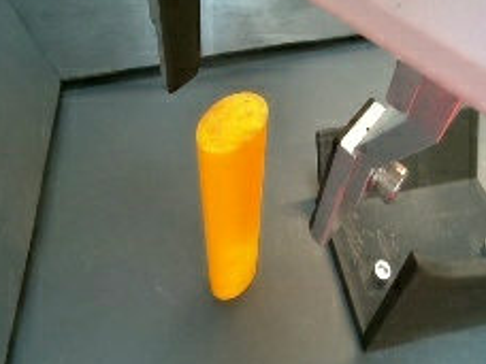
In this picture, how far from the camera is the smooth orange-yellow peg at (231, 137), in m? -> 0.138 metres or so.
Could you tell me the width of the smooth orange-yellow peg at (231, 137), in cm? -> About 3.0 centimetres across.
